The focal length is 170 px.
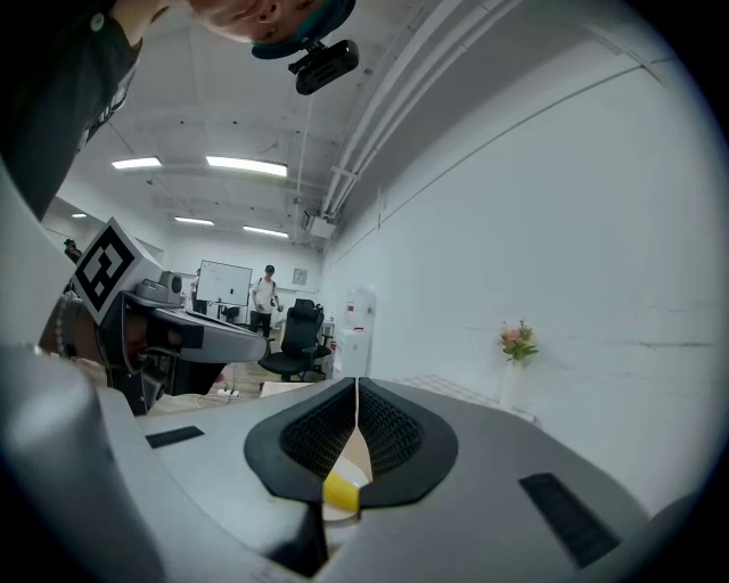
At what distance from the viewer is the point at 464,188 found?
91.7cm

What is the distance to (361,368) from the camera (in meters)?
1.736

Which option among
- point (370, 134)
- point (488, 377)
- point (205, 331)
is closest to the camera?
point (205, 331)

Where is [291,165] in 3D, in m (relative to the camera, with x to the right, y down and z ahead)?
(-1.356, -2.377, 2.687)

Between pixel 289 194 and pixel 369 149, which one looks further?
pixel 289 194

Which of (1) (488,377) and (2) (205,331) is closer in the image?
(2) (205,331)

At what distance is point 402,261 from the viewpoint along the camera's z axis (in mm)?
1495

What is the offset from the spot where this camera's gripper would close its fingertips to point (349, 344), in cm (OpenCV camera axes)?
(-13.2, 49.4, 159.9)

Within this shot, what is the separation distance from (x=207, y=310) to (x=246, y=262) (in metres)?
1.820

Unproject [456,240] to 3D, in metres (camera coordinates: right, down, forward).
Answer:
(0.576, -0.310, 0.960)

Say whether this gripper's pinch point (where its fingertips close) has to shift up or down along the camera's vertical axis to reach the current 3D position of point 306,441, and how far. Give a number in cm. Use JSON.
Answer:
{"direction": "down", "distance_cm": 1.7}

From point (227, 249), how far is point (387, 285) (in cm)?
543.5

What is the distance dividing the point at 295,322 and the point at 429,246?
1.800 metres

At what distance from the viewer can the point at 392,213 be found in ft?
5.858

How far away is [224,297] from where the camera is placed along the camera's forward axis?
10.720 feet

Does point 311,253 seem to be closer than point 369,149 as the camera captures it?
No

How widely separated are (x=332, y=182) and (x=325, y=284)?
110.45 inches

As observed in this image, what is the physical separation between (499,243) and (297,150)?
3.286 meters

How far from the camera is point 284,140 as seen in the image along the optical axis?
2.137m

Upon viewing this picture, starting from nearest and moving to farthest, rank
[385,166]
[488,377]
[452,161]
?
1. [488,377]
2. [452,161]
3. [385,166]

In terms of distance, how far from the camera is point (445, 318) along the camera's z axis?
3.164 feet

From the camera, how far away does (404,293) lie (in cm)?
139.6

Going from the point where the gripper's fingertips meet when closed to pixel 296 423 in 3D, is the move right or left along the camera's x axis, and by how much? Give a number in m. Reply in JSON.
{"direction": "left", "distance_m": 0.021}

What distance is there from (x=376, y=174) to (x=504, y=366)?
2830mm

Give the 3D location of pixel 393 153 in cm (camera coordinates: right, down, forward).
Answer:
(42.0, -188.1, 195.1)

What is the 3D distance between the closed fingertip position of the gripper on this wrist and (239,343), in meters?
0.095

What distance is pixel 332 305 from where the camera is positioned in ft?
11.804
